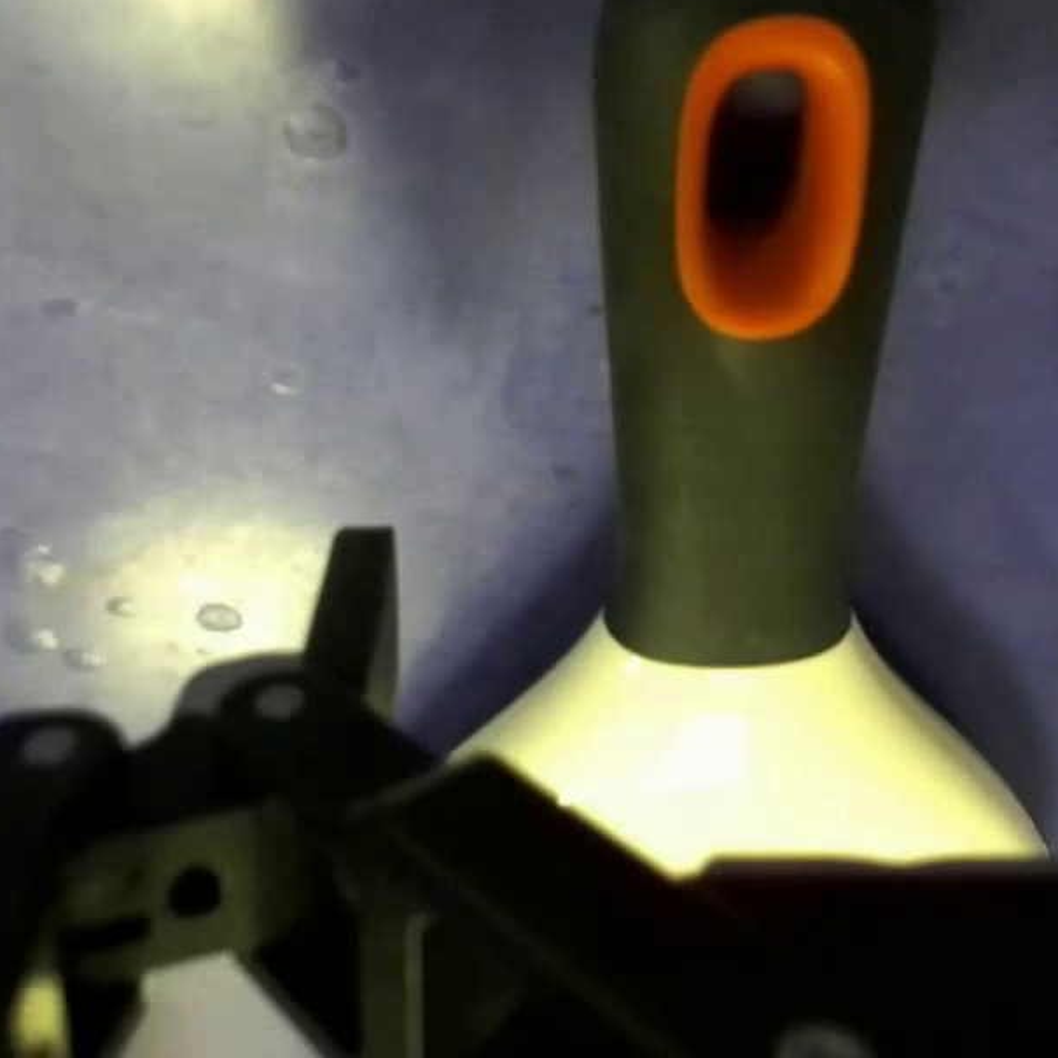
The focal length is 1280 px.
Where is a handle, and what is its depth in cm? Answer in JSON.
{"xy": [761, 37], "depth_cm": 13.4}
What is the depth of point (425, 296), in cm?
18.2
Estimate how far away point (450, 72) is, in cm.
16.0
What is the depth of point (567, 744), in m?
0.210
